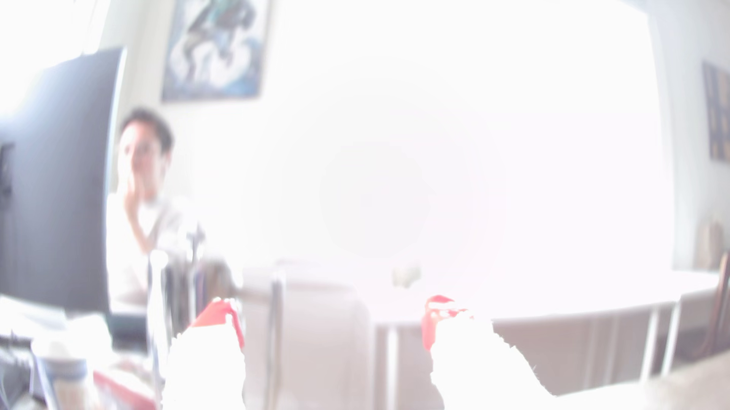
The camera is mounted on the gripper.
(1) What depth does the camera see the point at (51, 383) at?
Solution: 32.2 cm from the camera.
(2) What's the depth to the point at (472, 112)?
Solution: About 135.4 cm from the camera.
